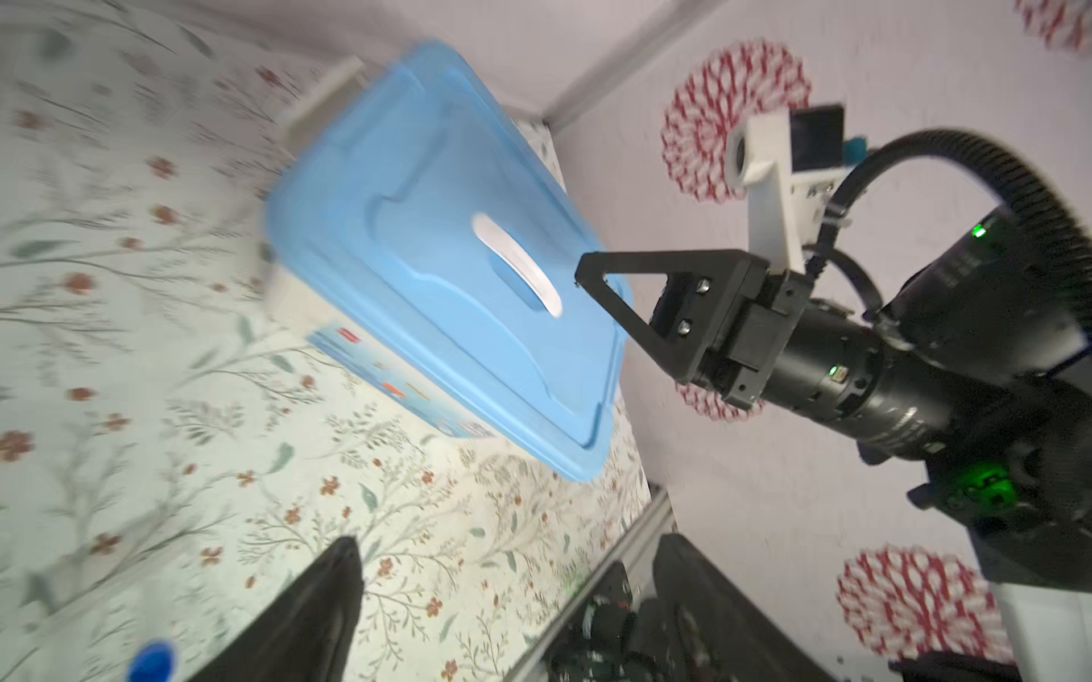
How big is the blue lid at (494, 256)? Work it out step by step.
Physical size: about 32.1 cm
Endpoints: (329, 128), (622, 355)
Apparent size = sqrt((622 - 329)^2 + (355 - 128)^2) = 371 px
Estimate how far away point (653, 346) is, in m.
0.202
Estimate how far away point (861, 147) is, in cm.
19.7
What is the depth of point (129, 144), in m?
0.310
